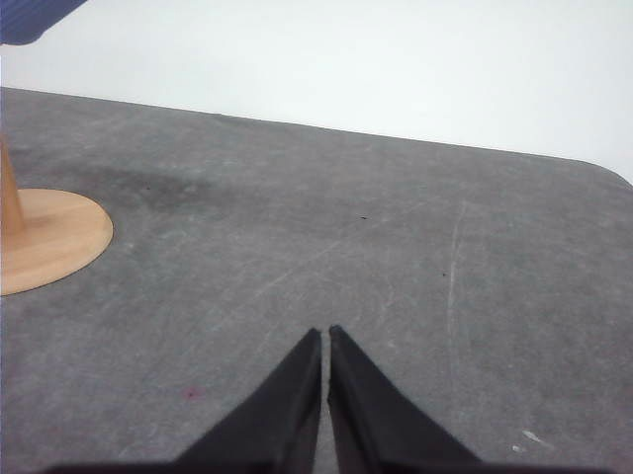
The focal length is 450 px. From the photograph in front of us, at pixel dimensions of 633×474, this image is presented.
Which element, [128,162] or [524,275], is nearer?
[524,275]

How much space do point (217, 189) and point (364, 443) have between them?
0.436m

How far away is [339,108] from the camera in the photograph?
693mm

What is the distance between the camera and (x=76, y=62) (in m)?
0.695

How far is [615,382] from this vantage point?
296 mm

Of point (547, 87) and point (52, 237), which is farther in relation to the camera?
point (547, 87)

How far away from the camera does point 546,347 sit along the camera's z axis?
31.9cm

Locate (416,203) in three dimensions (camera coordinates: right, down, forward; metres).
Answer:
(0.104, -0.036, 0.504)

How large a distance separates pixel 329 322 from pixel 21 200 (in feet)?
0.971

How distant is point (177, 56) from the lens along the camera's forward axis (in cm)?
67.7

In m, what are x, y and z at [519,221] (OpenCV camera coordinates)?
(0.214, -0.015, 0.493)

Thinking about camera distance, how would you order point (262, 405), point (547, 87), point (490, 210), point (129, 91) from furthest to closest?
point (129, 91) → point (547, 87) → point (490, 210) → point (262, 405)

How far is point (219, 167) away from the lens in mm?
535

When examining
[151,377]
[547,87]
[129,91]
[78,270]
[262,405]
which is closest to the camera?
[262,405]

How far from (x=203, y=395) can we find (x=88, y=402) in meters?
0.060

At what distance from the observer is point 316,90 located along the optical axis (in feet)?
2.242

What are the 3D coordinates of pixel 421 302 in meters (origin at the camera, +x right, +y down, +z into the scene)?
(0.075, 0.052, 0.347)

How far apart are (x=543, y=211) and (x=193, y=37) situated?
0.538 m

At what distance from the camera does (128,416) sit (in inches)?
9.33

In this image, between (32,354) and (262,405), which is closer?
(262,405)

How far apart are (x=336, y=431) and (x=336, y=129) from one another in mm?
644

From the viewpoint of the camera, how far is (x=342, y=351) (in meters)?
0.109

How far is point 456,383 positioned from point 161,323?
195 millimetres
